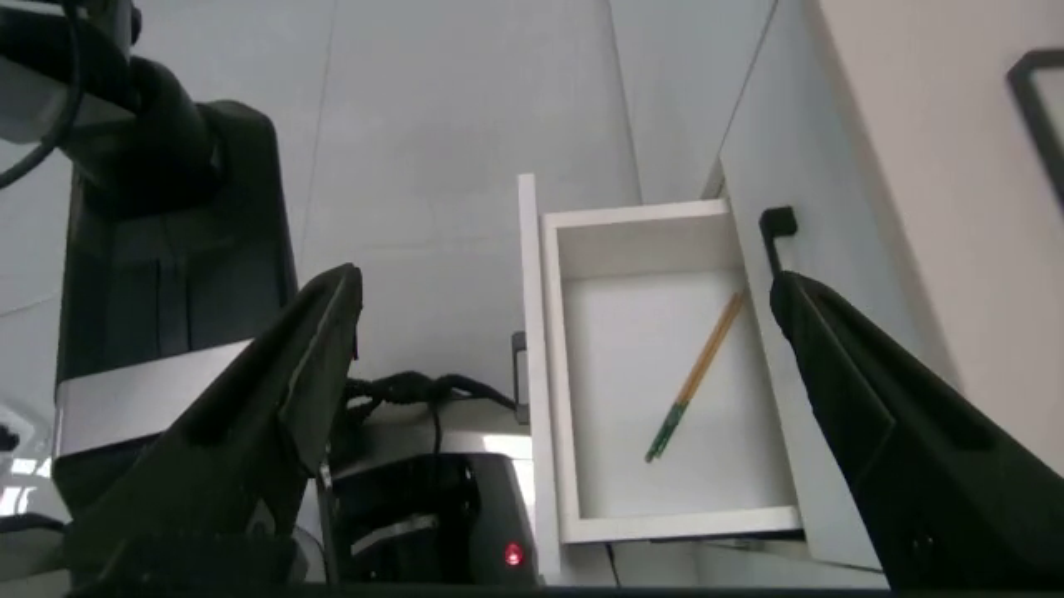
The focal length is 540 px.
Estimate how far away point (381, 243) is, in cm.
120.8
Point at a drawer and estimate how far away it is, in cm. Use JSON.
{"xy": [634, 268], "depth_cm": 65.3}
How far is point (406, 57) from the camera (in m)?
1.397
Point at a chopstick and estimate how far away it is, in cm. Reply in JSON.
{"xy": [715, 341], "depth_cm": 62.4}
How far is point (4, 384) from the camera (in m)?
1.108
